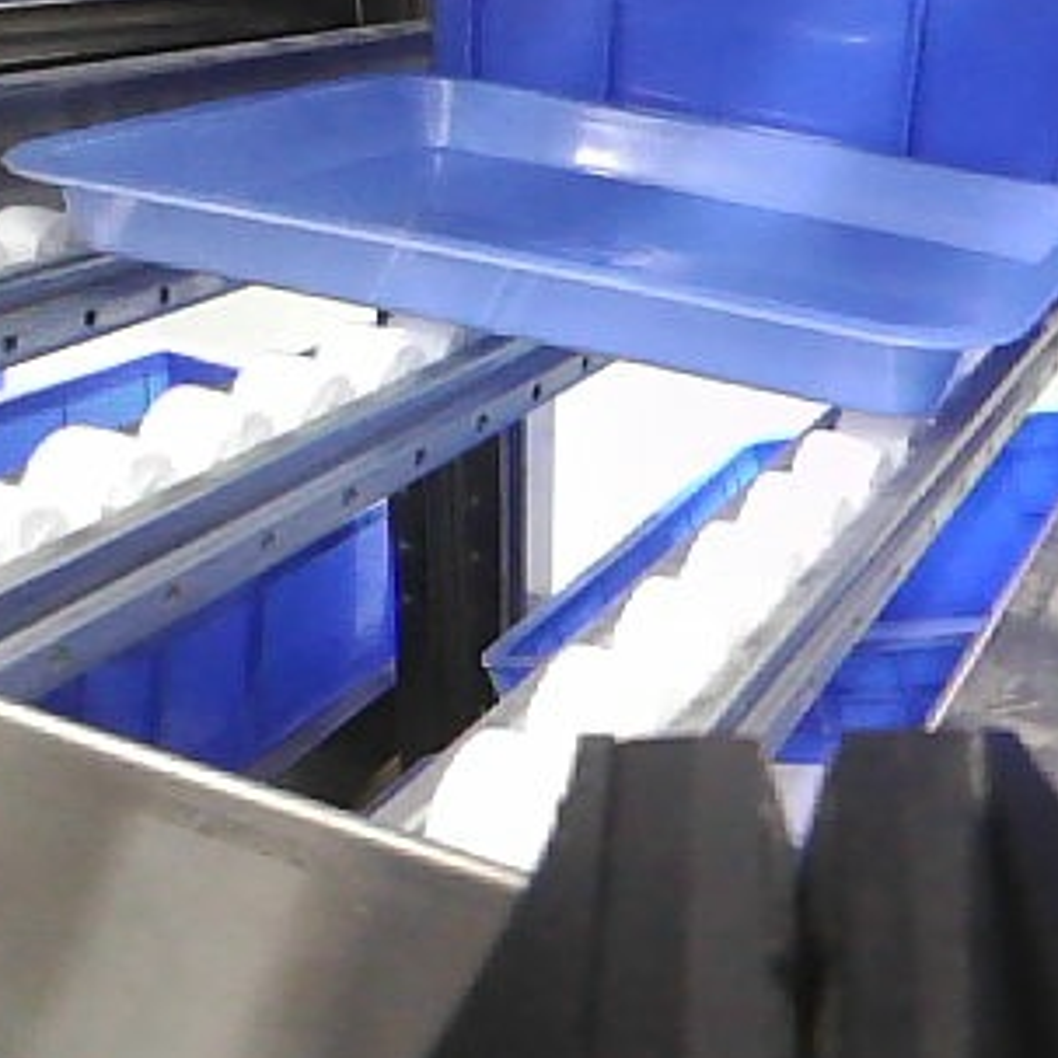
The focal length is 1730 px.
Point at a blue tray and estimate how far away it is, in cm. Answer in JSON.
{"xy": [581, 211], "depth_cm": 70.0}
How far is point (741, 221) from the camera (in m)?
0.69
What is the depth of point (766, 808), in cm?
10.1
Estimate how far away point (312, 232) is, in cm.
51.5
